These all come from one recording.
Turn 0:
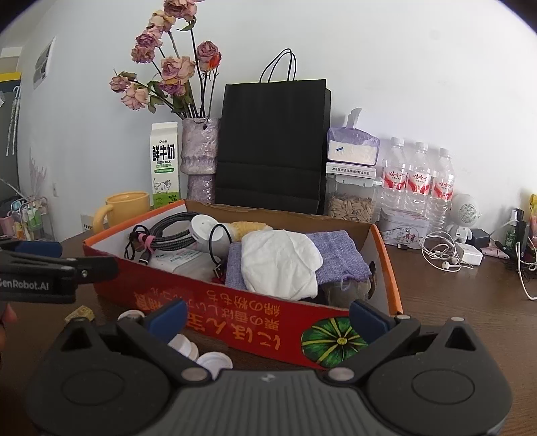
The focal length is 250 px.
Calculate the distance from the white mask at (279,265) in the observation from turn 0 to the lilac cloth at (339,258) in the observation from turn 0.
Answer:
64 millimetres.
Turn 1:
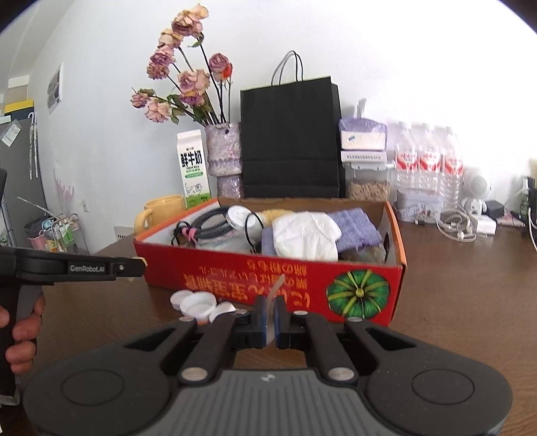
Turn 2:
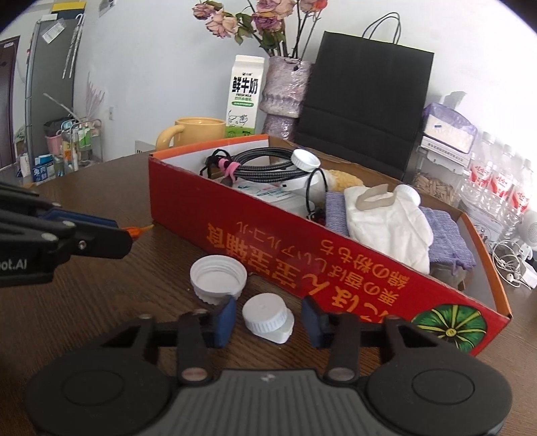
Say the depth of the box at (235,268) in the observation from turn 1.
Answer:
254 millimetres.
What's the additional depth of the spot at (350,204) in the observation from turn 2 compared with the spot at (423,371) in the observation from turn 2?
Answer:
165 millimetres.
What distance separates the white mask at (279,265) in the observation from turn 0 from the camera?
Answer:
240 millimetres.
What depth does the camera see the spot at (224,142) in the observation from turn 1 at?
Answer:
632 millimetres.
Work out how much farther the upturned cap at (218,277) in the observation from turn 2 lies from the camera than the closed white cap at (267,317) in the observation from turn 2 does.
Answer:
24 millimetres.
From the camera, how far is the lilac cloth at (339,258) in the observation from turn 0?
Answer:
250 millimetres.
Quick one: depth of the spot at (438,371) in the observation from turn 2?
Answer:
49 millimetres.
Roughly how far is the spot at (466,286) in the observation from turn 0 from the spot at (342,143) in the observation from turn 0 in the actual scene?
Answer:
354 millimetres.
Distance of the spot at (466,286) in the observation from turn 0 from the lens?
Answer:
323 millimetres.
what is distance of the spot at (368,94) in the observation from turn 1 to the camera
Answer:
532 millimetres.
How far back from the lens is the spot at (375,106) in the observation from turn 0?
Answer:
507 millimetres.
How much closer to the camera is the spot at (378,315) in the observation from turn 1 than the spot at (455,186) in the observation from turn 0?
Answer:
275 millimetres.
